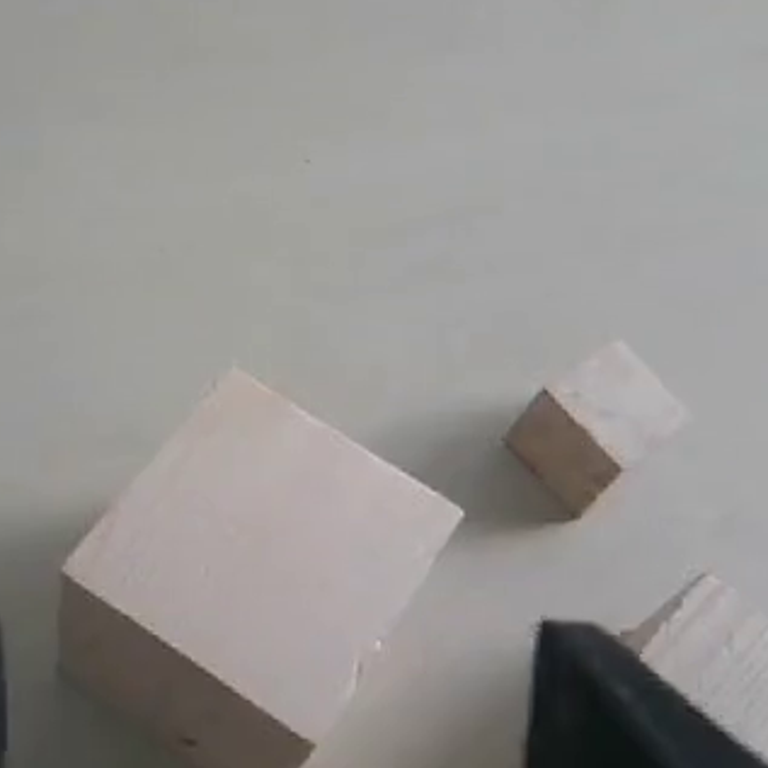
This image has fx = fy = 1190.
If the medium wood cube at [732, 657] were pushed straight away from the small wood cube at [594, 422], which way would it move from the camera's view, right or left?

right

If you widened the canvas to add room next to the medium wood cube at [732, 657] on the side away from the large wood cube at [253, 587], which edge would you extend, left or right?

right

Suppose the small wood cube at [594, 422] exactly fills one box and the large wood cube at [253, 587] exactly fills another. Which box holds the large wood cube at [253, 587], the bigger box or the smaller box?

the bigger box

If the camera were pointing due north, would the large wood cube at [253, 587] be east or west of the small wood cube at [594, 422]?

west

Which is less likely to get stuck when fed through a small hole, the large wood cube at [253, 587] or the small wood cube at [594, 422]?

the small wood cube

